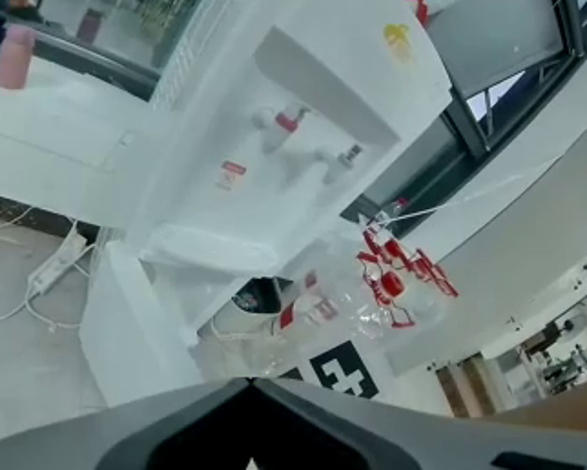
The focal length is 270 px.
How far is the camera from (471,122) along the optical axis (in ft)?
3.802

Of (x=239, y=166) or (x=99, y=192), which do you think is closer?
(x=239, y=166)

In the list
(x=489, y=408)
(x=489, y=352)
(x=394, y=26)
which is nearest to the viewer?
(x=394, y=26)

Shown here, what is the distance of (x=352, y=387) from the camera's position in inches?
7.71

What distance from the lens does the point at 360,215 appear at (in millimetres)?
1340

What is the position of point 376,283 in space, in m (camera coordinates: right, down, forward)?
(0.213, 0.122, 0.691)

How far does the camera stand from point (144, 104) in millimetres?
685

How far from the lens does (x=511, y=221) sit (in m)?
1.165

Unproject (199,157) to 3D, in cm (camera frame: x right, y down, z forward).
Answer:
(-11.2, -9.5, 31.2)

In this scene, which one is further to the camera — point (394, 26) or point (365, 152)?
point (365, 152)

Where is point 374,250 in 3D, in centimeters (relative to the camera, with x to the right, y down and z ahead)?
(25.4, 4.8, 85.3)

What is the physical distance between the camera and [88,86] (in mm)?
567

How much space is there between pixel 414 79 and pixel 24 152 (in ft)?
2.523

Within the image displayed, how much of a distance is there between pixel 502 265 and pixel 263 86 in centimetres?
136.5

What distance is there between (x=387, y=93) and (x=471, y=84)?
54.11 inches

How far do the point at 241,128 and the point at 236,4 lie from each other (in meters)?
0.133

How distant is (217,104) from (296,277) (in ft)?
3.004

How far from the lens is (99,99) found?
56.4 cm

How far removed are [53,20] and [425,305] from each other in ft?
5.754

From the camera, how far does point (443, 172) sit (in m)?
1.472

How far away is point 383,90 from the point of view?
293 mm

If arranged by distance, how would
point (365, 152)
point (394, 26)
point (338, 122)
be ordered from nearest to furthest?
point (394, 26) → point (338, 122) → point (365, 152)

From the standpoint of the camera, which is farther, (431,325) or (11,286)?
(431,325)
